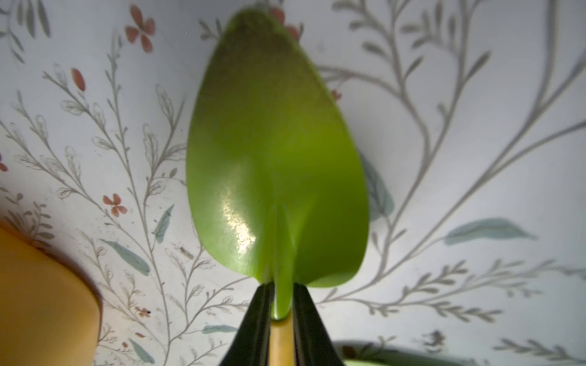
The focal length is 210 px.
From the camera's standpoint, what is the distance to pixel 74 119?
0.309 feet

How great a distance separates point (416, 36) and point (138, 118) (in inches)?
4.08

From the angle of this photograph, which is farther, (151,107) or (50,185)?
(50,185)

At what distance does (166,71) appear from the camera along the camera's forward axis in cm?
7.6

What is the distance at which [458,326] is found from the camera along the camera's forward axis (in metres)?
0.094

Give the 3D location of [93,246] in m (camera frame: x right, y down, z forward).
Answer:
(-0.122, 0.040, 0.132)

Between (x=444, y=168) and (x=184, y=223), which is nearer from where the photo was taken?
(x=444, y=168)

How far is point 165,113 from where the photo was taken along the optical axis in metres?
0.083

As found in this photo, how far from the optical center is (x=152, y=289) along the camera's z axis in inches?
5.37

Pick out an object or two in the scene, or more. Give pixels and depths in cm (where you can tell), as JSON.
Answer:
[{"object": "floral-patterned tabletop", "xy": [459, 127], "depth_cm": 6.3}, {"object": "yellow handle", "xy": [281, 343]}]

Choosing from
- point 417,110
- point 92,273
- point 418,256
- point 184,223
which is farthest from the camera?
point 92,273

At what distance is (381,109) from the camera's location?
6.6cm

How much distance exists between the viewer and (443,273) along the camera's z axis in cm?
8.5

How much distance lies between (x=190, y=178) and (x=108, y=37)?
0.184 ft

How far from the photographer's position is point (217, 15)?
6.5 cm

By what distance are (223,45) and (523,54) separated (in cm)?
8.5

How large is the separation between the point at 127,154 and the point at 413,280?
14.0 cm

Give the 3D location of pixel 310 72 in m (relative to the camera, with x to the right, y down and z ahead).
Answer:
(0.008, -0.032, 0.065)
